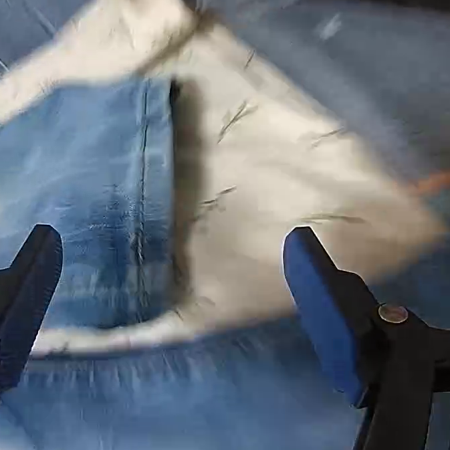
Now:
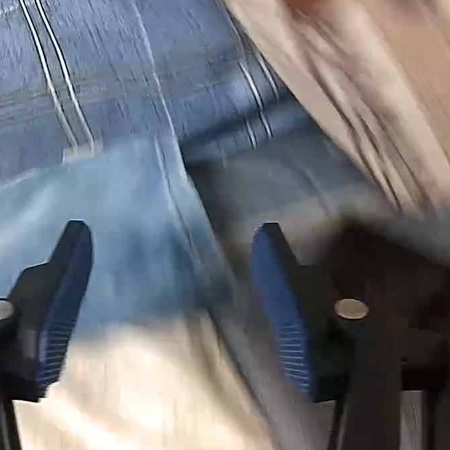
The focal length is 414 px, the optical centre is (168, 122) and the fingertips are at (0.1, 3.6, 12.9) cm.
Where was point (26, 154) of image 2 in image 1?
[65, 3]
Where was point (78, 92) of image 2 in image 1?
out of view
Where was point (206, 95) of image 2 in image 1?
out of view
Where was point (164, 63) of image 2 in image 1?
out of view
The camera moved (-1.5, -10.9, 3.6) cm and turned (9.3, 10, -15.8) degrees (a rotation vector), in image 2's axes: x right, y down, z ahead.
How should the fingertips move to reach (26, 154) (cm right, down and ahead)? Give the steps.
In image 1: (65, 3)
Lens distortion: too large to triangulate
Estimated depth ≈ 32.6 cm
Right of the camera ≈ -11.7 cm
Down from the camera ≈ 2.6 cm
From the fingertips = (right, down, depth) - fingertips = (-11.7, 2.6, 32.6) - (0.1, 3.6, 12.9) = (-11.8, -1.0, 19.7) cm
Between the fingers? no
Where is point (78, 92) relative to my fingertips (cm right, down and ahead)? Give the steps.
In image 1: out of view, so can't triangulate
Estimated depth ≈ 30.9 cm
Right of the camera = (x - centre x) * depth / focal length = (78 - 168) * 30.9 / 414 = -6.7 cm
Down from the camera = (y - centre y) * depth / focal length = (92 - 122) * 30.9 / 414 = -2.2 cm
From the fingertips = (right, down, depth) - fingertips = (-6.7, -2.2, 30.9) - (0.1, 3.6, 12.9) = (-6.8, -5.8, 18.0) cm
Between the fingers? no
